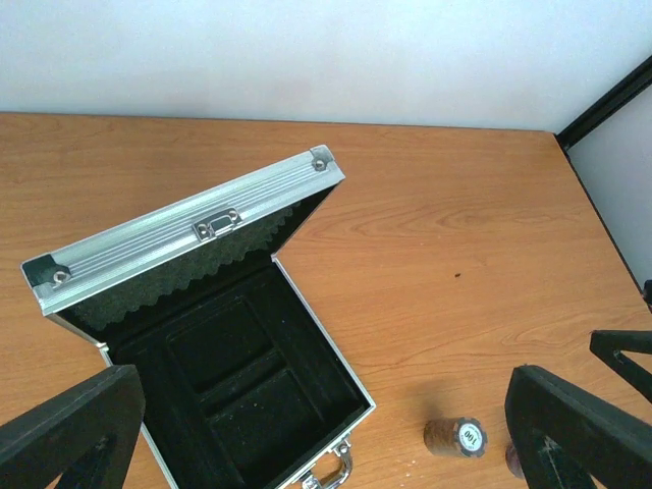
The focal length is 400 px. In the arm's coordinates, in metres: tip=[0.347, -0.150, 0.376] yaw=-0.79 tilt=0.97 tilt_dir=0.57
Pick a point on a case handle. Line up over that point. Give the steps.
Case handle: pixel (342, 450)
Going straight down, the gripper lands at: (223, 445)
Offset right in the picture ≈ 0.120 m
Offset up in the picture ≈ -0.002 m
Picture right, in the arm's axes = (cos(yaw), sin(yaw)) = (cos(-0.79), sin(-0.79)) = (0.704, -0.710)
Picture up, in the arm's axes = (-sin(yaw), cos(yaw)) = (0.710, 0.704)
Move = offset right × picture right + offset up × picture up = 0.120 × (0.704, -0.710) + (-0.002) × (0.710, 0.704) = (0.083, -0.087) m
New position = tip + move = (0.347, -0.150) + (0.083, -0.087) = (0.430, -0.237) m
Distance to move = √(0.083² + (-0.087)²) = 0.120 m
Lined up to begin with (within 0.02 m)? 0.120 ≥ 0.02, so no
